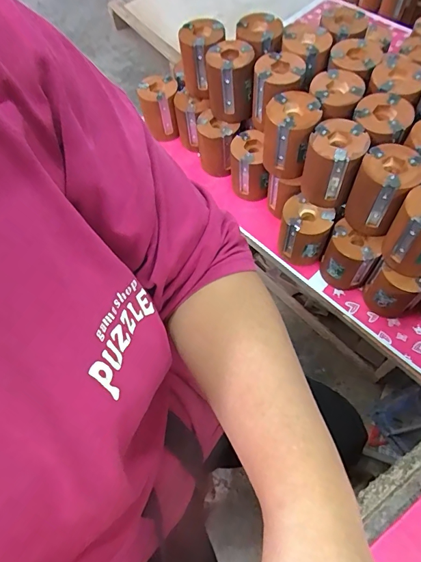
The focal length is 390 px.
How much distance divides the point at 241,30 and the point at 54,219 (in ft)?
2.160

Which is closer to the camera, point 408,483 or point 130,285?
point 130,285

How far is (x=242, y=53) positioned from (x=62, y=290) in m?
0.600

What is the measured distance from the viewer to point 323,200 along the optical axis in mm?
610

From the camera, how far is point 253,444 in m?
0.206

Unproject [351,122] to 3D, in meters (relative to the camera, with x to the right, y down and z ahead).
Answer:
(0.197, -0.222, 0.546)

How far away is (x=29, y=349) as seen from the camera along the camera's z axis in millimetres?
173

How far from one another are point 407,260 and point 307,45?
385 millimetres

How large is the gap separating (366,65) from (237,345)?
0.581 metres

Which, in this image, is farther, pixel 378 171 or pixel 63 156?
pixel 378 171

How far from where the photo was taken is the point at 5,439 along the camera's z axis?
0.172 m

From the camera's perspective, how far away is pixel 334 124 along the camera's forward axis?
55.2 centimetres

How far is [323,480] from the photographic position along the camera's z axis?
19.0cm

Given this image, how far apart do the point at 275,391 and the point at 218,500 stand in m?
0.833

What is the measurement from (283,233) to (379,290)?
0.570ft

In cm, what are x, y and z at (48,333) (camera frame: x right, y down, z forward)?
(-7.4, 2.4, 17.8)

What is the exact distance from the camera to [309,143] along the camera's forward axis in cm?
53.8

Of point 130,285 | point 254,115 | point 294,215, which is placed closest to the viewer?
point 130,285

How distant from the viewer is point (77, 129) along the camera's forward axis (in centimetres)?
18.5

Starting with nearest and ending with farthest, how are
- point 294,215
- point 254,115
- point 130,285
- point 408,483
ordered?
point 130,285 < point 408,483 < point 294,215 < point 254,115

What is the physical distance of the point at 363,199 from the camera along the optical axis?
1.769ft

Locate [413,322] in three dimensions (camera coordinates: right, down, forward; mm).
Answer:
(319, 65, 615)
